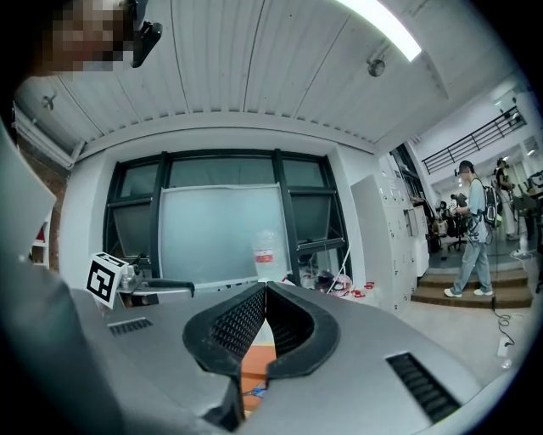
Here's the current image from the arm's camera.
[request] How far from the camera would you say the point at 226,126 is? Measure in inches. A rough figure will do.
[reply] 52 in.
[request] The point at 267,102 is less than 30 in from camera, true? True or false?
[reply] false
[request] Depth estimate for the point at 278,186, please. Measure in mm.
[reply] 1730 mm, roughly.
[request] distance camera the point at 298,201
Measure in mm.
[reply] Around 1781 mm.
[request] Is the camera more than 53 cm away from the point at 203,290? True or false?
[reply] true
